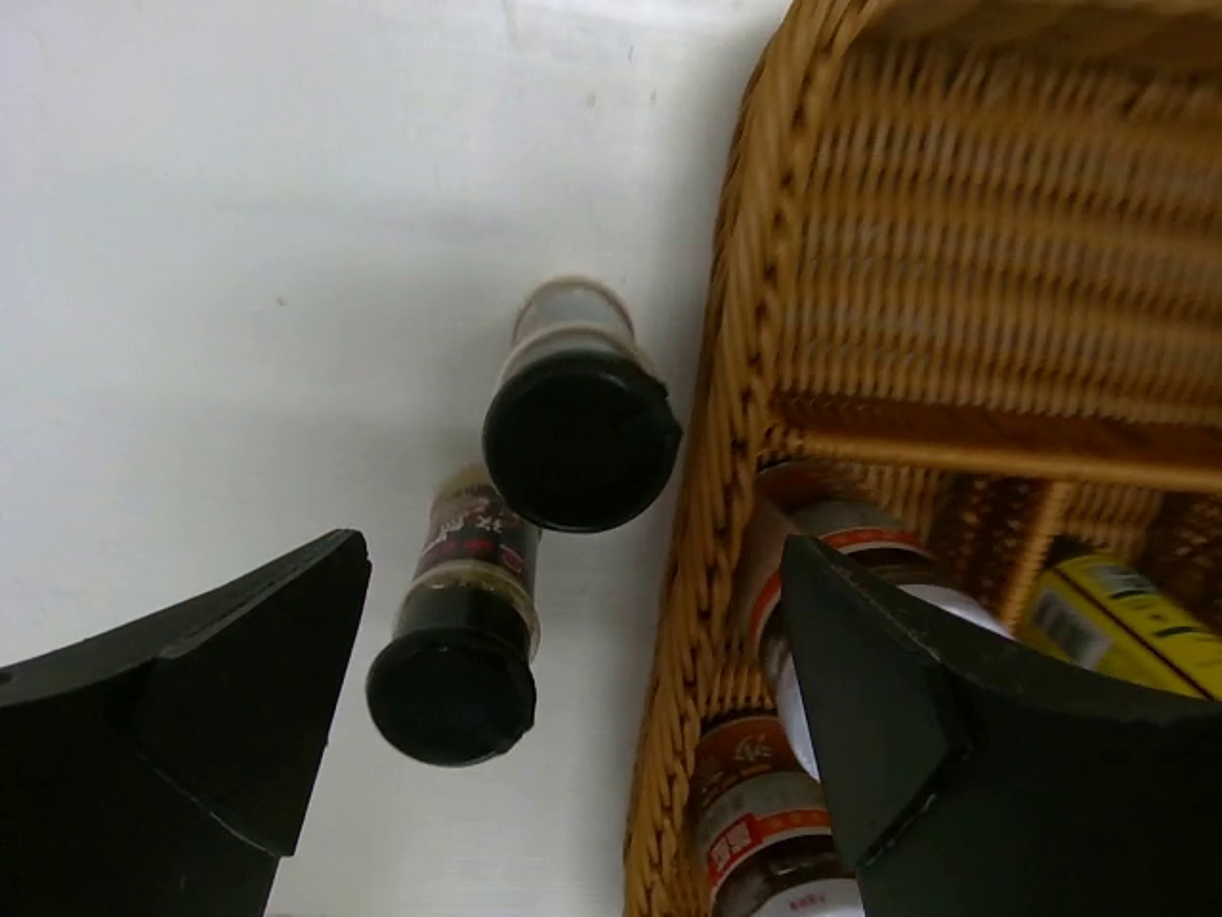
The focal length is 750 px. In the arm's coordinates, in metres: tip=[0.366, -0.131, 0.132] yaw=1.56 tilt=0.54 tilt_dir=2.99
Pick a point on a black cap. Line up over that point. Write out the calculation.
Black cap: at (579, 428)
Spot straight below the gripper: (567, 524)
Gap right in the image ≈ 0.003 m
Gap up in the image ≈ 0.022 m
Image right, in the arm's axes = (cos(yaw), sin(yaw)) = (cos(1.56), sin(1.56)) = (0.011, 1.000)
Image up, in the arm's axes = (-sin(yaw), cos(yaw)) = (-1.000, 0.011)
Move = gap right × image right + gap up × image up = 0.003 × (0.011, 1.000) + 0.022 × (-1.000, 0.011) = (-0.022, 0.003) m
Target = tip + move = (0.366, -0.131) + (-0.022, 0.003) = (0.344, -0.128) m
Distance to move = √((-0.022)² + 0.003²) = 0.022 m
Lined up before moving (within 0.02 m)? 0.022 ≥ 0.02, so no
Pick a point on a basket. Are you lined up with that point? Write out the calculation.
Basket: at (965, 295)
Spot straight below the gripper: (567, 524)
Gap right in the image ≈ 0.136 m
Gap up in the image ≈ 0.035 m
Image right, in the arm's axes = (cos(yaw), sin(yaw)) = (cos(1.56), sin(1.56)) = (0.011, 1.000)
Image up, in the arm's axes = (-sin(yaw), cos(yaw)) = (-1.000, 0.011)
Move = gap right × image right + gap up × image up = 0.136 × (0.011, 1.000) + 0.035 × (-1.000, 0.011) = (-0.034, 0.136) m
Target = tip + move = (0.366, -0.131) + (-0.034, 0.136) = (0.332, 0.005) m
Distance to move = √((-0.034)² + 0.136²) = 0.140 m
Lined up (within 0.02 m)? 0.140 ≥ 0.02, so no
